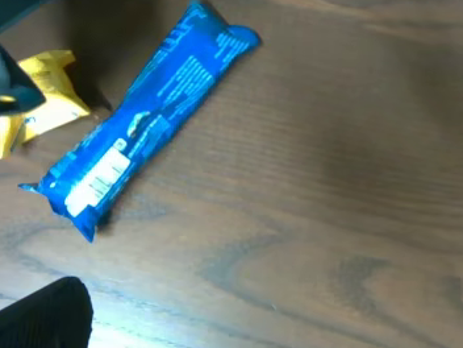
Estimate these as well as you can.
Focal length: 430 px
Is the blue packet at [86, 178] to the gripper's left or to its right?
left
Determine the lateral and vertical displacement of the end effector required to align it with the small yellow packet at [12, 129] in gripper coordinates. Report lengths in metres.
left 0.187, down 0.032
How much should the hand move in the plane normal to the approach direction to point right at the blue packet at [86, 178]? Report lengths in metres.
left 0.126, down 0.052
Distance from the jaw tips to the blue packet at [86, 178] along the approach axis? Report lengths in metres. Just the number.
0.161
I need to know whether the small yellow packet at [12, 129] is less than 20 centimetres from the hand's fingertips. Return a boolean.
False
